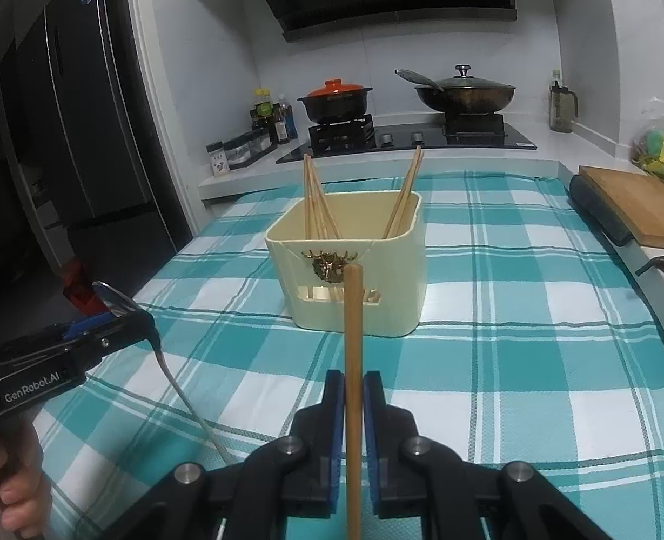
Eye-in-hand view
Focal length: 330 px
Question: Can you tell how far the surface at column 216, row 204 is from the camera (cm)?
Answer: 100.3cm

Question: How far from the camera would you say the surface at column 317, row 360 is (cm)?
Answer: 35.2cm

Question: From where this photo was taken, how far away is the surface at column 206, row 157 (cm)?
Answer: 100.1cm

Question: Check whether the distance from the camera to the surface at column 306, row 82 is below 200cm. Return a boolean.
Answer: true

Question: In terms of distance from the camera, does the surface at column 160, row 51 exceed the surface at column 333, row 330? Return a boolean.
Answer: true

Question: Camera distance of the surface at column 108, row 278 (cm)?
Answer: 134.6cm

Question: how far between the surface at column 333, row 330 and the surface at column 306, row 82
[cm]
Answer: 121.0cm

